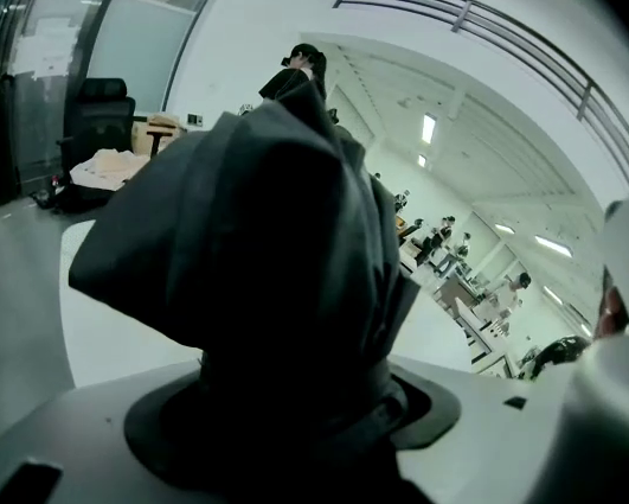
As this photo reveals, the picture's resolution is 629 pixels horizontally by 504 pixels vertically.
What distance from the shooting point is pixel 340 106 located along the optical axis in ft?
10.72

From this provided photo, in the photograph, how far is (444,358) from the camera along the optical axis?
339 mm

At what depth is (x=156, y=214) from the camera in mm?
100

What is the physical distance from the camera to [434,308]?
0.50m

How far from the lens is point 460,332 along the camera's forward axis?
47.3 centimetres

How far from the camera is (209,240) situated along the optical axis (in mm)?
101

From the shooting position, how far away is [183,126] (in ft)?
4.01

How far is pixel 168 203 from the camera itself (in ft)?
0.33

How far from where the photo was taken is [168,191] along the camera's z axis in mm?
102
